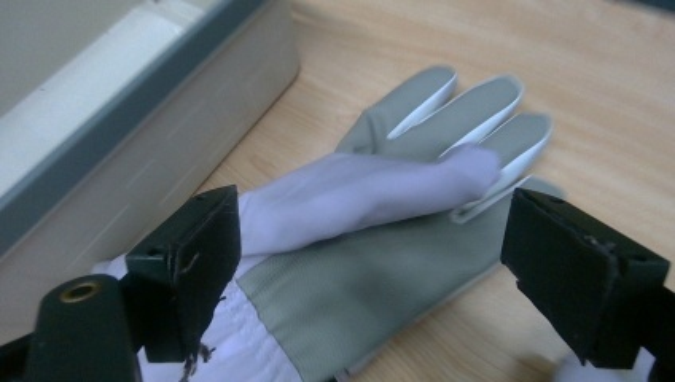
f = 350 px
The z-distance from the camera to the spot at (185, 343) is 2.7 inches.
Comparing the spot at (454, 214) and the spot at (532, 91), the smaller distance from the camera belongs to the spot at (454, 214).
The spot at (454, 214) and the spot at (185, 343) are 5.5 inches apart.
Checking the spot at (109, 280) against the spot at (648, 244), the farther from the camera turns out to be the spot at (648, 244).
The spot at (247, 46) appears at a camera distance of 7.2 inches.
